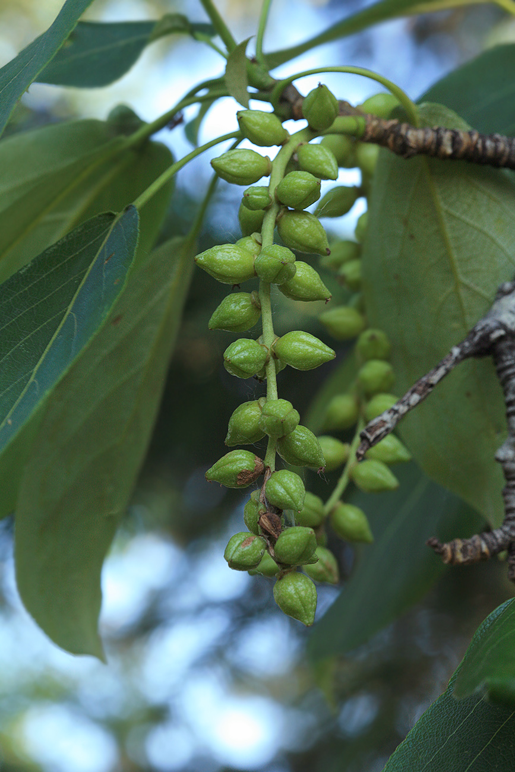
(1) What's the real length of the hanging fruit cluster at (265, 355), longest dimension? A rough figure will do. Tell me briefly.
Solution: A ruler laid along the hanging fruit cluster at (265, 355) would read about 8 cm.
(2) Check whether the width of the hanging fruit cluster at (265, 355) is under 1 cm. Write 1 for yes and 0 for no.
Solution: 0
